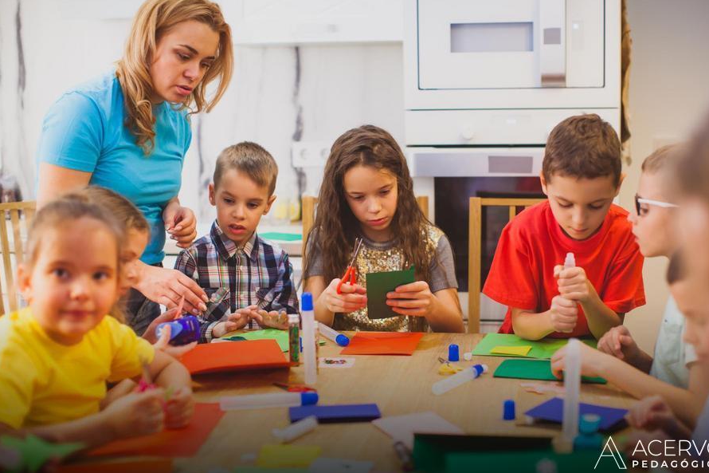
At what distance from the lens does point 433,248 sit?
1921 mm

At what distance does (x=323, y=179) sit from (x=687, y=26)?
1871mm

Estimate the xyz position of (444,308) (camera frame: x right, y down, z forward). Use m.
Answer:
(0.22, 0.17, 1.75)

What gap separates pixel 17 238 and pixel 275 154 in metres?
1.39

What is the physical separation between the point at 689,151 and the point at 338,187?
3.99ft

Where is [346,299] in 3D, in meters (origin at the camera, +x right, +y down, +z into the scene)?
(-0.02, 0.14, 1.56)

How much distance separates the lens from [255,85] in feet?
10.6

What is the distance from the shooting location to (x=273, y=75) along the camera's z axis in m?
3.21

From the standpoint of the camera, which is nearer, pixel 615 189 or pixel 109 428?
pixel 109 428

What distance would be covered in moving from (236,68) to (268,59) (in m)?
0.15

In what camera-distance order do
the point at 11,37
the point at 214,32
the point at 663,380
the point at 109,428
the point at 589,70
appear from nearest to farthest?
the point at 109,428 < the point at 663,380 < the point at 214,32 < the point at 589,70 < the point at 11,37

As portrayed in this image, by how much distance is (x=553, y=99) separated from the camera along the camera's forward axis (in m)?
2.46

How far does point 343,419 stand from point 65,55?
9.03ft

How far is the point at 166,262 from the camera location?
278 centimetres

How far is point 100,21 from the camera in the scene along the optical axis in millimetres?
3229

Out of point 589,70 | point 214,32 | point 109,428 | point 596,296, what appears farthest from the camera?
point 589,70

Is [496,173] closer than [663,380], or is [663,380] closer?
[663,380]

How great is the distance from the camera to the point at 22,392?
3.00ft

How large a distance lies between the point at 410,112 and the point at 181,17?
3.39ft

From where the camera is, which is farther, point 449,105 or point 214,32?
point 449,105

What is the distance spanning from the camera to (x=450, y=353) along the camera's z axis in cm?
138

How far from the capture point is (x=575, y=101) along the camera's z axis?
2.45m

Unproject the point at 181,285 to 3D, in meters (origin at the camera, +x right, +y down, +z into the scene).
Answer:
(-0.36, 0.10, 1.51)
